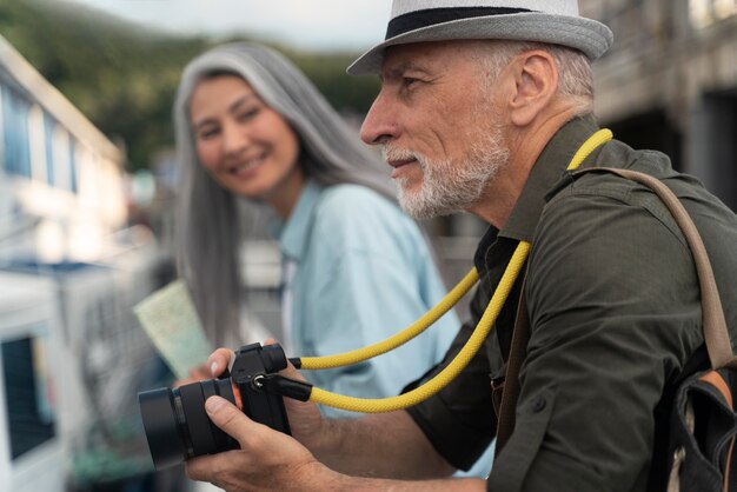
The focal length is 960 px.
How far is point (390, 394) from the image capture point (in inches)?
90.2

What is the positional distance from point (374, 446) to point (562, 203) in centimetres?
74

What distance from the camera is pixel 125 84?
10.0 ft

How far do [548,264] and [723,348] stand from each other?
0.26 metres

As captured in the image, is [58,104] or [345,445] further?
[58,104]

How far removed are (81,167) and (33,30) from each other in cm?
55

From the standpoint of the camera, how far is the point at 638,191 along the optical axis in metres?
1.36

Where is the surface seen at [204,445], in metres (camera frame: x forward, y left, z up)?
(1.50, 0.25, -0.31)

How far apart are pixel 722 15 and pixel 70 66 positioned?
356 inches

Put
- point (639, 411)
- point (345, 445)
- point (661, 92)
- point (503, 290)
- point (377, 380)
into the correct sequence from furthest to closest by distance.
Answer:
1. point (661, 92)
2. point (377, 380)
3. point (345, 445)
4. point (503, 290)
5. point (639, 411)

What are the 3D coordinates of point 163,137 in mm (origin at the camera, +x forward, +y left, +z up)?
(3422, 729, 386)

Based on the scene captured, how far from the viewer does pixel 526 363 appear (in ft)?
4.47

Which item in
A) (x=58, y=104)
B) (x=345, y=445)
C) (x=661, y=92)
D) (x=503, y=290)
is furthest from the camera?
(x=661, y=92)

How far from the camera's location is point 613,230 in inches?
51.5

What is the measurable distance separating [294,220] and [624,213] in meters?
1.50

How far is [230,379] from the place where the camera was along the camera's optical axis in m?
1.53

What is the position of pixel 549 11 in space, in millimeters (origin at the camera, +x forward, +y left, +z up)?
(1607, -301, 392)

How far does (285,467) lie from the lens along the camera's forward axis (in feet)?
4.66

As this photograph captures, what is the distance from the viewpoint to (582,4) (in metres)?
15.4

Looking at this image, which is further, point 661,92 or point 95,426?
point 661,92

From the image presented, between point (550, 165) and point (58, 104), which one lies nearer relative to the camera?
point (550, 165)

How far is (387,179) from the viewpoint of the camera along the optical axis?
2828 millimetres

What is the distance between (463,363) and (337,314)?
0.82m
